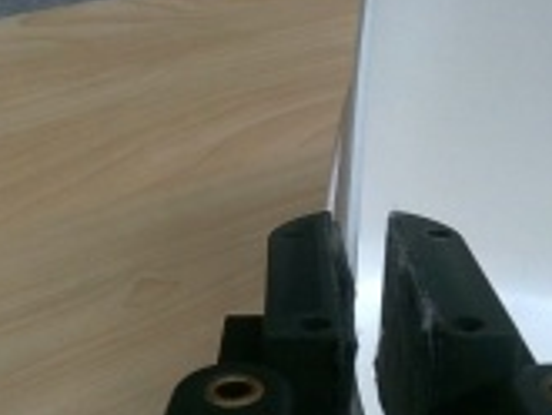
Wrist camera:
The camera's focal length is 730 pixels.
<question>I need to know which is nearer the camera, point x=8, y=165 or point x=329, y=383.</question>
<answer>point x=329, y=383</answer>
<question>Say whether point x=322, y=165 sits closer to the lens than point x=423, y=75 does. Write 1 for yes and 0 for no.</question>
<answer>0</answer>
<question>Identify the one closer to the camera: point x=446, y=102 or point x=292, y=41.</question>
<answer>point x=446, y=102</answer>
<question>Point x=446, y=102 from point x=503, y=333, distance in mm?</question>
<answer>147</answer>
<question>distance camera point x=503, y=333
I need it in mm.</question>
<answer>74</answer>
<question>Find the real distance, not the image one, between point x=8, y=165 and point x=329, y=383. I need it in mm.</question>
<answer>265</answer>
